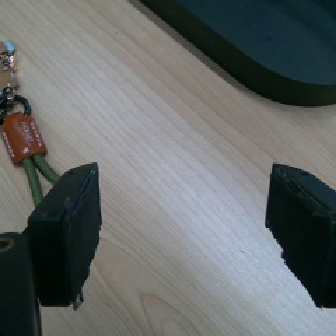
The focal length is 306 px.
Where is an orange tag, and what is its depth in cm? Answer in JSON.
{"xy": [21, 137], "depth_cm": 21.4}
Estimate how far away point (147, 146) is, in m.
0.225
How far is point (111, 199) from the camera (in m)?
0.212
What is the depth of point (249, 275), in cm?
19.6
